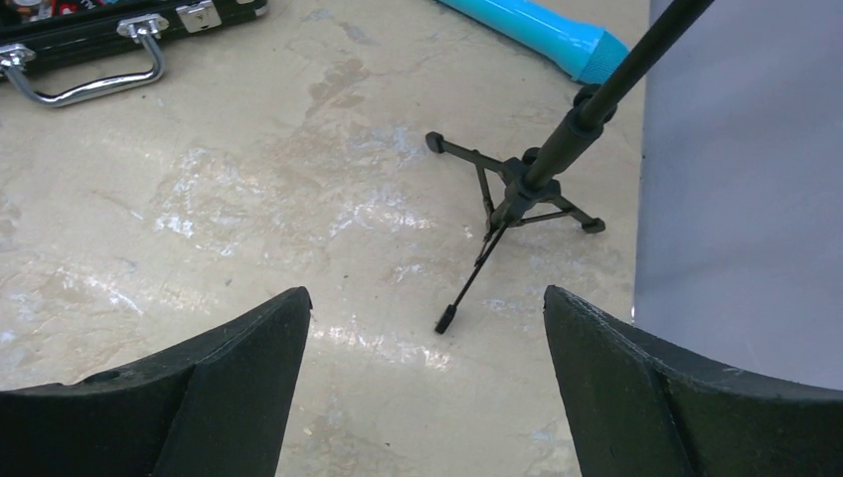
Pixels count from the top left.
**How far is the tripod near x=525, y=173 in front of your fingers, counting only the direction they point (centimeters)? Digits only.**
13.4

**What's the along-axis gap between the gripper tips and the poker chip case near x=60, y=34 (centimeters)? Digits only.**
25.0

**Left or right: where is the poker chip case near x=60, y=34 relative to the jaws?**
left

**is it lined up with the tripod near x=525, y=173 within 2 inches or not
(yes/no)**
No

